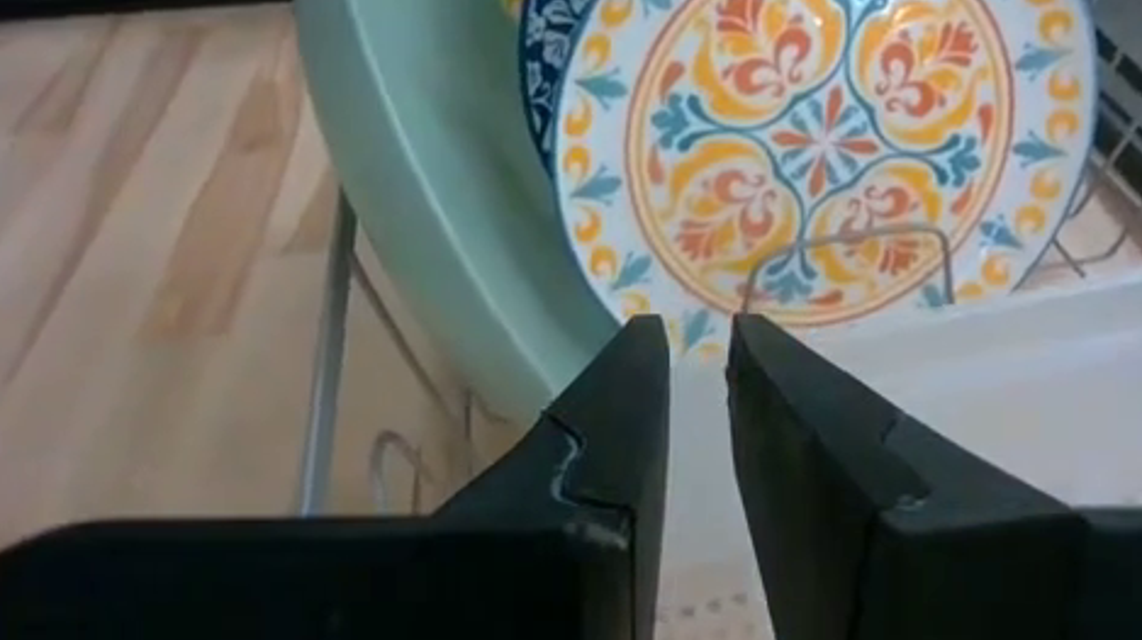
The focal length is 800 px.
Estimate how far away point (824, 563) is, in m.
0.069
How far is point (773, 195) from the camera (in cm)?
29.3
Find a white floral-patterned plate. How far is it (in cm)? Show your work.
Pixel: (816, 93)
Opposite edges: (558, 139), (1092, 29)
Span in the image = √((1092 - 558)² + (139 - 29)²) = 545 px
Real span ≈ 19.2 cm
Depth = focal length × real span / span in the image = 800 × 19.2 / 545 = 28.2 cm
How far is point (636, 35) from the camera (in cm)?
26.4
